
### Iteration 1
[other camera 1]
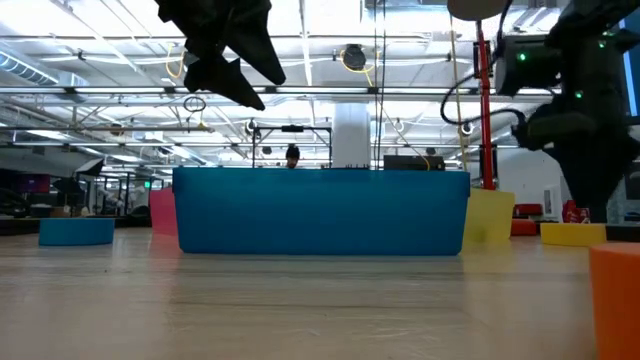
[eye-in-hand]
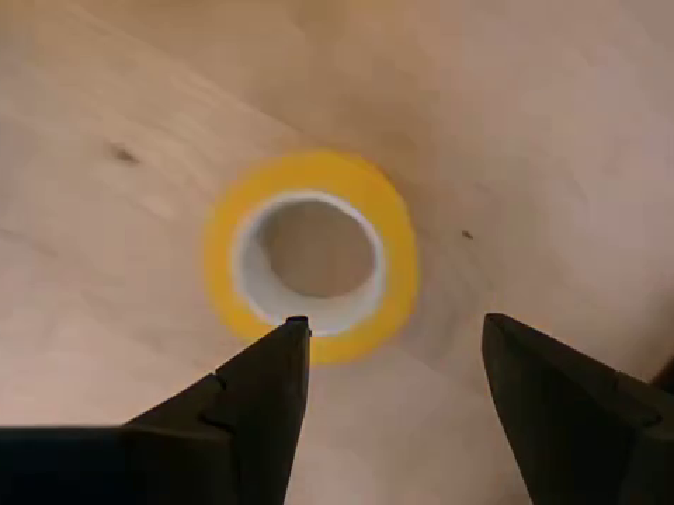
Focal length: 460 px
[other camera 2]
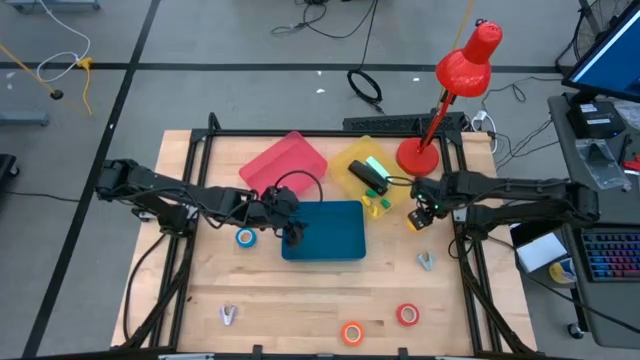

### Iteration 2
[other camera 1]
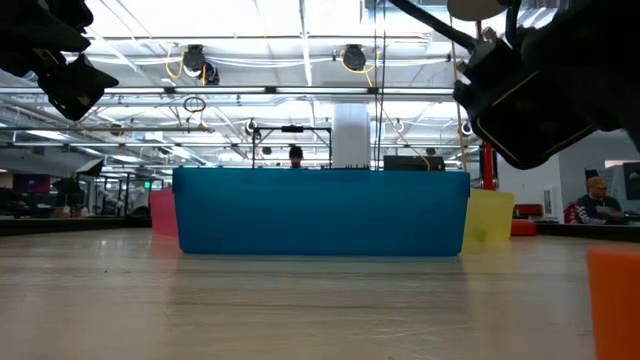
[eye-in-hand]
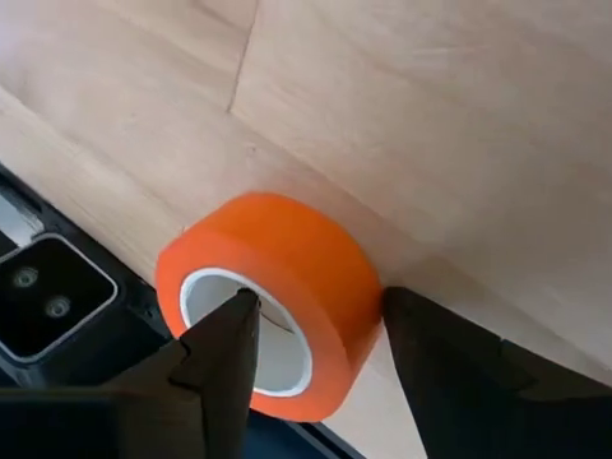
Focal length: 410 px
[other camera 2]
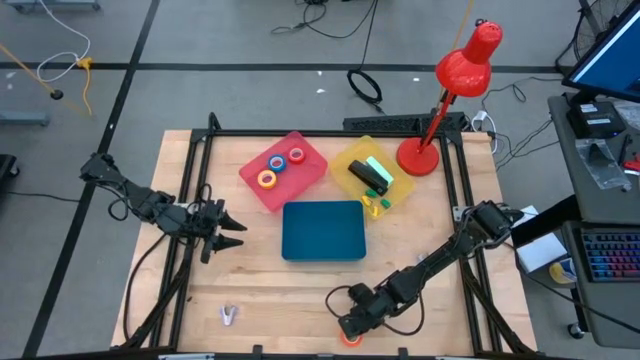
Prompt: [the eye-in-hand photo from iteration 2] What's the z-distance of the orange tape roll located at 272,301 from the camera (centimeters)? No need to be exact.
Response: 10 cm.

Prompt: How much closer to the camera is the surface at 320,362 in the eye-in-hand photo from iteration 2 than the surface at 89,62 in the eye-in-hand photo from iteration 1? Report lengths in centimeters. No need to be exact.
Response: 5 cm.

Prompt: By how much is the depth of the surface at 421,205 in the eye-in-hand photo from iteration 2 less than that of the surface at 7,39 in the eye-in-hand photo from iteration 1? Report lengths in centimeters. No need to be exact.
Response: 6 cm.

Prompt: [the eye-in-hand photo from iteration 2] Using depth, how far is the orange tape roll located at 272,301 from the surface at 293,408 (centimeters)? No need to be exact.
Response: 3 cm.

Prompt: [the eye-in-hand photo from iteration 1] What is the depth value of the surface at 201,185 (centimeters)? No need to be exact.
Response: 15 cm.

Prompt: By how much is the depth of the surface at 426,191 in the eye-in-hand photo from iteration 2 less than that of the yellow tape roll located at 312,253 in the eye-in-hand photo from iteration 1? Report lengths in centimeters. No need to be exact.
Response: 7 cm.

